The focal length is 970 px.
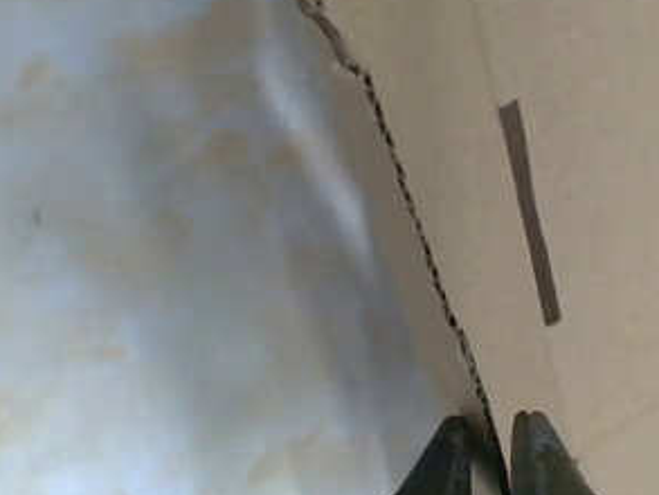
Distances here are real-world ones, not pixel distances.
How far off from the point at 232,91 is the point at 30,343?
0.061m

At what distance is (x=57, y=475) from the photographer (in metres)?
0.200

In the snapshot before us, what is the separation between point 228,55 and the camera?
0.648ft

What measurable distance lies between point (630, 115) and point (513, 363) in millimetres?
58

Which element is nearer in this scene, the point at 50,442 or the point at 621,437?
the point at 50,442

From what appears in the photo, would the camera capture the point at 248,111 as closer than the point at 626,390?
Yes

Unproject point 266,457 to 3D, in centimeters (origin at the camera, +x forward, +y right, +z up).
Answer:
(21.9, -1.3, -4.7)

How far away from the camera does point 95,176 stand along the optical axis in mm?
192

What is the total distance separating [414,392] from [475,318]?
4.2 centimetres

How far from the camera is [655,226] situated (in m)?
0.209

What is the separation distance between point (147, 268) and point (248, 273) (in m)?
0.021

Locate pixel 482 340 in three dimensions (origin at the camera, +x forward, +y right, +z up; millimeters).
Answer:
(200, 32, -19)

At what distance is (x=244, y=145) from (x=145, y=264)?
31 mm

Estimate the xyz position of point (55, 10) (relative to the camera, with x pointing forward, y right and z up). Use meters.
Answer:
(0.183, -0.047, 0.041)

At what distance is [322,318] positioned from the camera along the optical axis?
21.8cm

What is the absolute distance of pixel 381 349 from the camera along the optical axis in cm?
22.6

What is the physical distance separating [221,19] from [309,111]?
25 mm

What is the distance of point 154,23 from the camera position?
0.626 ft

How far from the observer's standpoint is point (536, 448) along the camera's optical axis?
121mm

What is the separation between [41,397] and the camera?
0.196m
